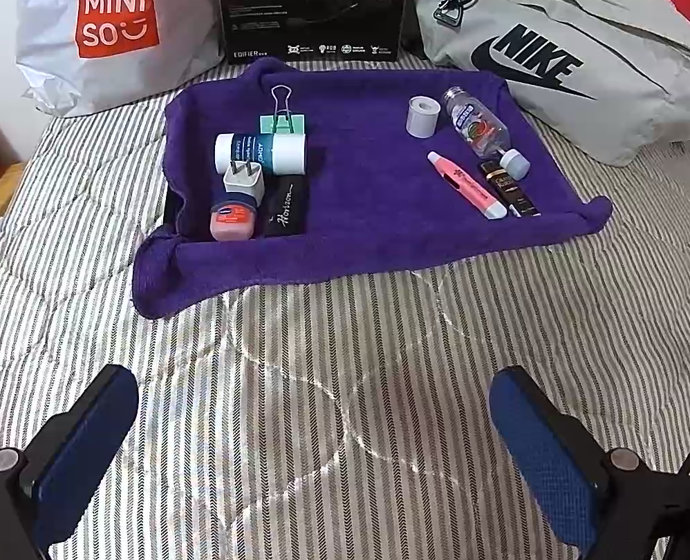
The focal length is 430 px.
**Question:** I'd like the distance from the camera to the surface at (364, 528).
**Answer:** 0.223 m

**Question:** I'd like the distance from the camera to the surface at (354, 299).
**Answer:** 0.304 m

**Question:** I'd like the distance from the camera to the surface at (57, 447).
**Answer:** 0.067 m

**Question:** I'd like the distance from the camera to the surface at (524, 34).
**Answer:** 0.362 m

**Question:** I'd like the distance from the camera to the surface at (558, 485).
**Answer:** 0.076 m

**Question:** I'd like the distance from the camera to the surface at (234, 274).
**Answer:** 0.293 m

